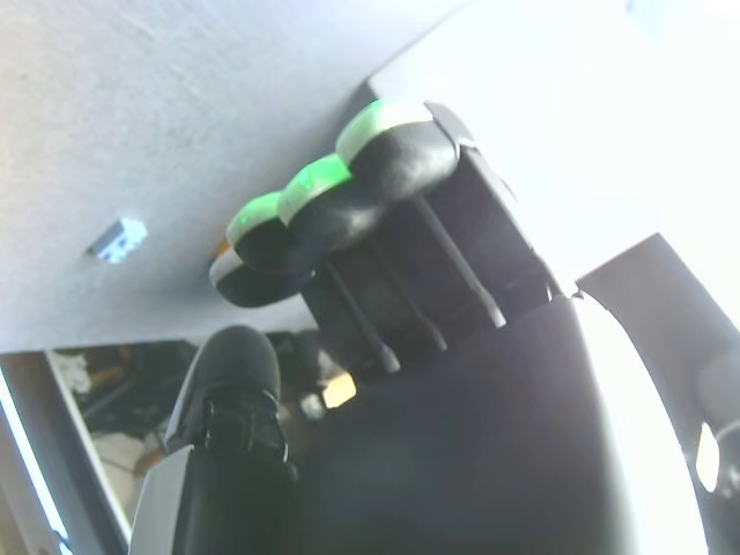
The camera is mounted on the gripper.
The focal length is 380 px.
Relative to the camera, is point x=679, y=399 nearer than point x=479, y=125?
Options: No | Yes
No
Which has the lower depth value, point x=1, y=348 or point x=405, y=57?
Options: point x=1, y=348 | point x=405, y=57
point x=405, y=57
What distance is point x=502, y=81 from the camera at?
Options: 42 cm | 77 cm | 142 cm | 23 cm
23 cm
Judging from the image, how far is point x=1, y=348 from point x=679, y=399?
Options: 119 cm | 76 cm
76 cm
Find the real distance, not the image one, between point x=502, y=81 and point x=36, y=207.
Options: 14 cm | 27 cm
27 cm
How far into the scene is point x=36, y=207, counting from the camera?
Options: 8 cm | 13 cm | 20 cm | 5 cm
20 cm
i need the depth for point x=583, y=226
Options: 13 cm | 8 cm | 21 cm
21 cm
